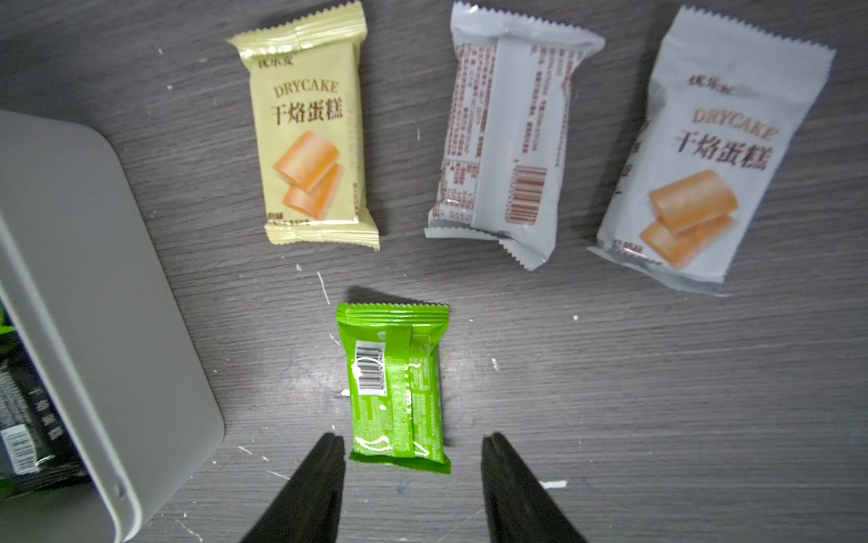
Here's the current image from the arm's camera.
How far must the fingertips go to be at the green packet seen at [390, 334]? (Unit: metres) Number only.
0.06

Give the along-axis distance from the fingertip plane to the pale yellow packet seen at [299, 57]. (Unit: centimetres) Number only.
8

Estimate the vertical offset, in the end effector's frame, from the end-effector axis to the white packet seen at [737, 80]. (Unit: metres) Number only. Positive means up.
0.10

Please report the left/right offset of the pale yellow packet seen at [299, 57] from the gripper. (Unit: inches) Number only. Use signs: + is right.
-2

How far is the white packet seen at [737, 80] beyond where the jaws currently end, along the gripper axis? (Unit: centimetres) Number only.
6

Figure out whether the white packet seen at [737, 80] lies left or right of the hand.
right

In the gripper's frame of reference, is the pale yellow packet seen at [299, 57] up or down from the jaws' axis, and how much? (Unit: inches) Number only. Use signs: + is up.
4

